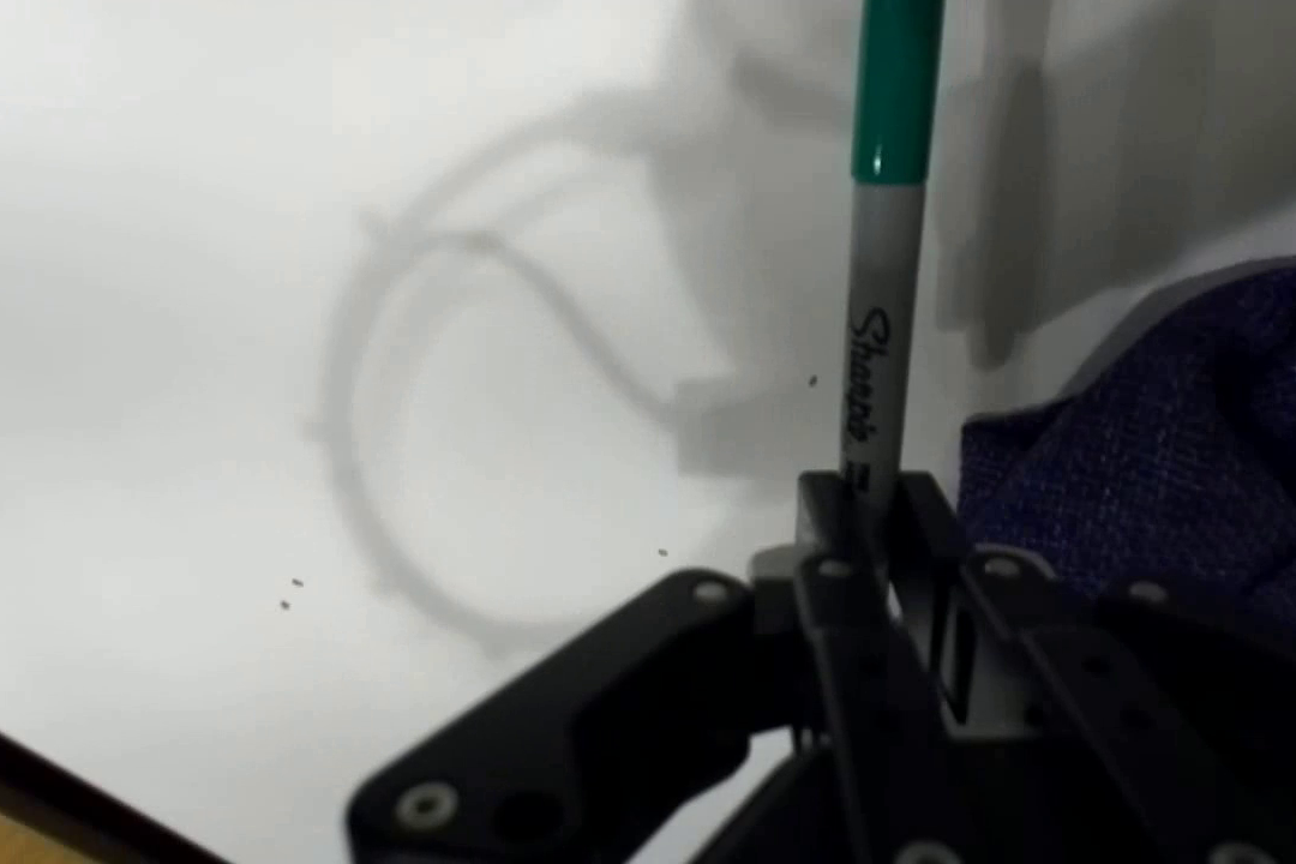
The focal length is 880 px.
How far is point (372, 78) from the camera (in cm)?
21.0
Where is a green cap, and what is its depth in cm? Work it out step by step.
Pixel: (898, 89)
Opposite edges: (855, 88), (933, 94)
Apparent span = √((933 - 855)² + (94 - 88)²) = 78 px
Physical span ≈ 1.2 cm
Depth = focal length × physical span / apparent span = 880 × 1.2 / 78 = 13.5 cm
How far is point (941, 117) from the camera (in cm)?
21.1
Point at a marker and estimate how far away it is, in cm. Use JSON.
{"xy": [883, 289], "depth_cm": 14.8}
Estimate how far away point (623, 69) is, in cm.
20.8
